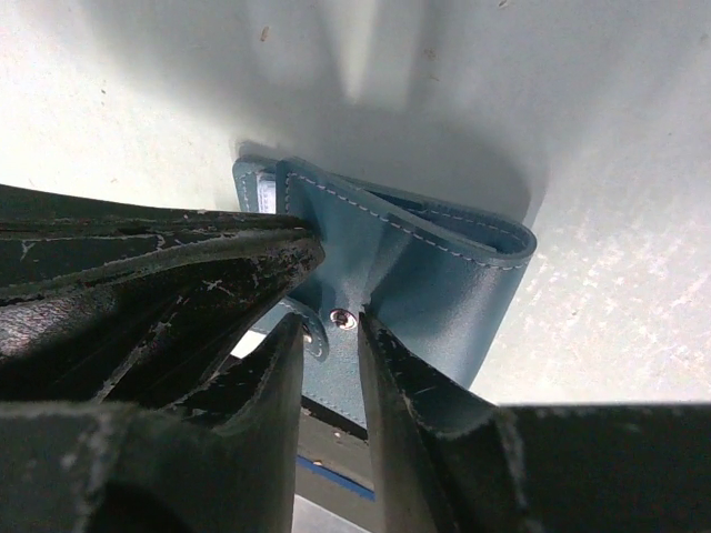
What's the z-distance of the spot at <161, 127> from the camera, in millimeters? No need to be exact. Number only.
144
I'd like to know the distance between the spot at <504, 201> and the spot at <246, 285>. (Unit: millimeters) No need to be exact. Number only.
66
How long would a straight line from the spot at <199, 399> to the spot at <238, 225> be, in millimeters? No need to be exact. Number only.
47
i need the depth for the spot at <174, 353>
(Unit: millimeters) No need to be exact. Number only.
115
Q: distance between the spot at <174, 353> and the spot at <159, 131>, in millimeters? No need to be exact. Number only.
73
